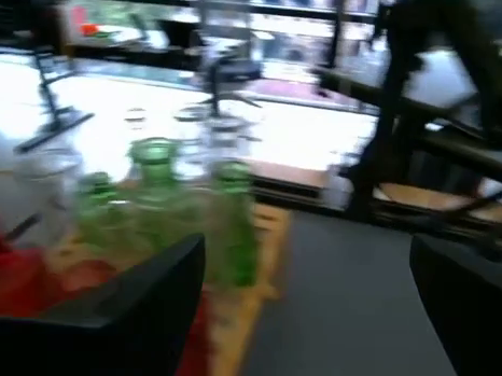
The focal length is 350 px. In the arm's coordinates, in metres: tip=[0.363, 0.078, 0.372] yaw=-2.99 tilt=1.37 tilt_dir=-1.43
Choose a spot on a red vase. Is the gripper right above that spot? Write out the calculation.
Red vase: at (2, 284)
Going straight down, the gripper lands: below the picture
Offset right in the picture ≈ -0.191 m
Offset up in the picture ≈ 0.084 m
Picture right, in the arm's axes = (cos(yaw), sin(yaw)) = (cos(-2.99), sin(-2.99)) = (-0.989, -0.151)
Picture up, in the arm's axes = (-sin(yaw), cos(yaw)) = (0.151, -0.989)
Move = offset right × picture right + offset up × picture up = -0.191 × (-0.989, -0.151) + 0.084 × (0.151, -0.989) = (0.202, -0.054) m
Target = tip + move = (0.363, 0.078) + (0.202, -0.054) = (0.565, 0.024) m
Length of the move = √(0.202² + (-0.054)²) = 0.209 m
Lined up (within 0.02 m)? 0.209 ≥ 0.02, so no
